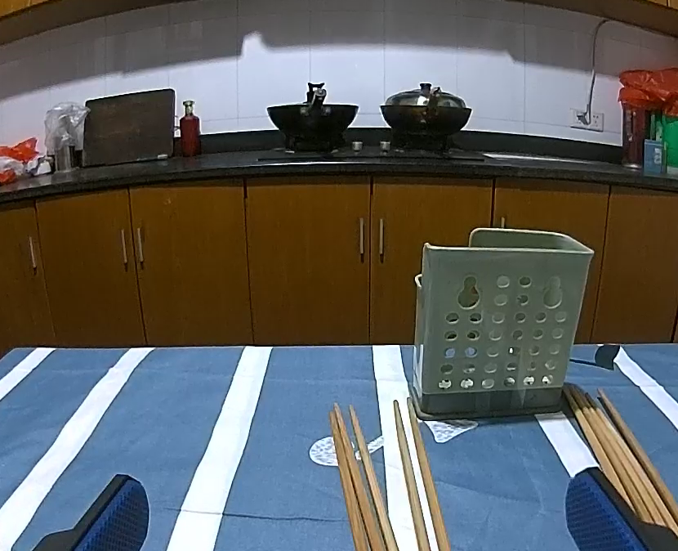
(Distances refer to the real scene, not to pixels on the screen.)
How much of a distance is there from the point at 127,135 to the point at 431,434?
1.95 metres

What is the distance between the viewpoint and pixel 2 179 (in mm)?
1805

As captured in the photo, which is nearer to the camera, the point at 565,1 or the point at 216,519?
the point at 216,519

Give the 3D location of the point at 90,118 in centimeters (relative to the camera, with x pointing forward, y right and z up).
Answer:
(189.4, -105.4, 68.8)

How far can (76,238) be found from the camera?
1517 millimetres

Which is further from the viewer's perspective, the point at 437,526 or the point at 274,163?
the point at 274,163

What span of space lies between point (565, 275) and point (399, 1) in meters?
1.87

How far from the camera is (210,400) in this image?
16.33 inches

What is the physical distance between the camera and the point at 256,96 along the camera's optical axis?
1946 mm

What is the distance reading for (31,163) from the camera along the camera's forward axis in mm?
1895

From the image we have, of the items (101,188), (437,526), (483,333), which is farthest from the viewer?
(101,188)

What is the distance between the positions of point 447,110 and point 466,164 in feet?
0.81

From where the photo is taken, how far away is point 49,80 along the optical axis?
190.4 centimetres

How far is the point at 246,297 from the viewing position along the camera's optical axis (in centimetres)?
158.0

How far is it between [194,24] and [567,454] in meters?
2.09

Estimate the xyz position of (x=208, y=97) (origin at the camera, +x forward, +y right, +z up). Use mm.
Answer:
(1945, -535, 739)

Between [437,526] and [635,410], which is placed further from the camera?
[635,410]

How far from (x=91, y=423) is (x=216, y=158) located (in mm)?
1500

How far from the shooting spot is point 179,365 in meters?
0.48

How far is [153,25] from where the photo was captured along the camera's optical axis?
1.86m

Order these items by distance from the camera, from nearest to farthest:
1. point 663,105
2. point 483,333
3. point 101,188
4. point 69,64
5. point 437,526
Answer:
point 437,526, point 483,333, point 101,188, point 663,105, point 69,64

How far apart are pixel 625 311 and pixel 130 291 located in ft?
5.62

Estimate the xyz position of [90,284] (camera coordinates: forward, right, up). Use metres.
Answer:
(1.561, -0.841, -0.011)
